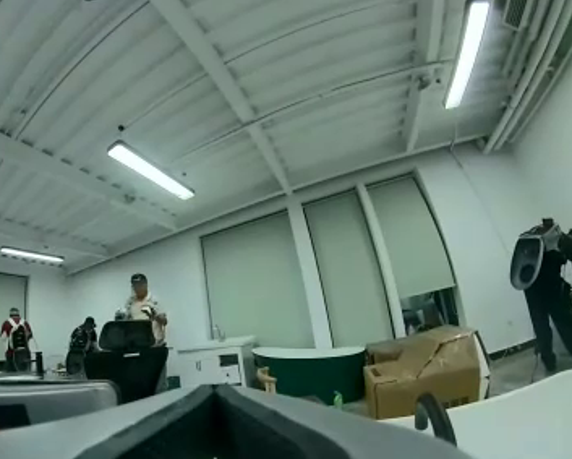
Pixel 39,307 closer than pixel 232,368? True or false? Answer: false
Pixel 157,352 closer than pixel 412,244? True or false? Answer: true
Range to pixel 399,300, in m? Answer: 3.00 metres
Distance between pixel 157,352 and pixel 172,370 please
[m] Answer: 2.78 metres
